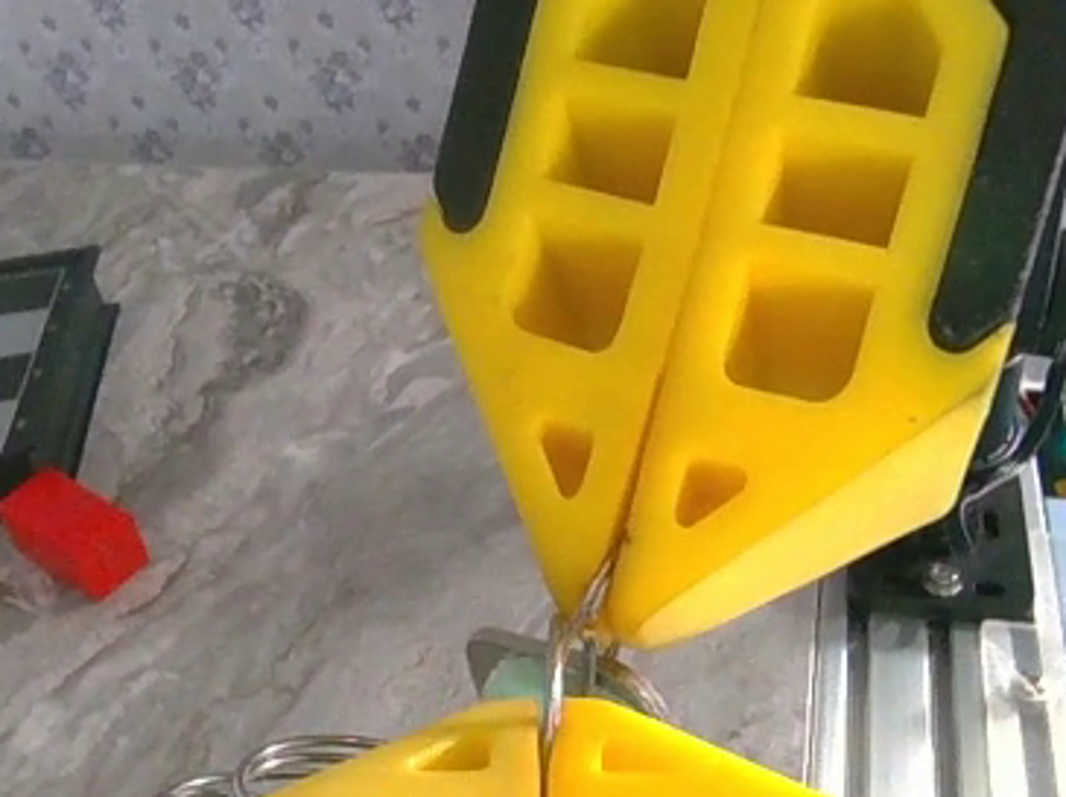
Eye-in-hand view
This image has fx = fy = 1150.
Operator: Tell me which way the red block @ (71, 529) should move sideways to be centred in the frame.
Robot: Right
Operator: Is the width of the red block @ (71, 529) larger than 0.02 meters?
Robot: Yes
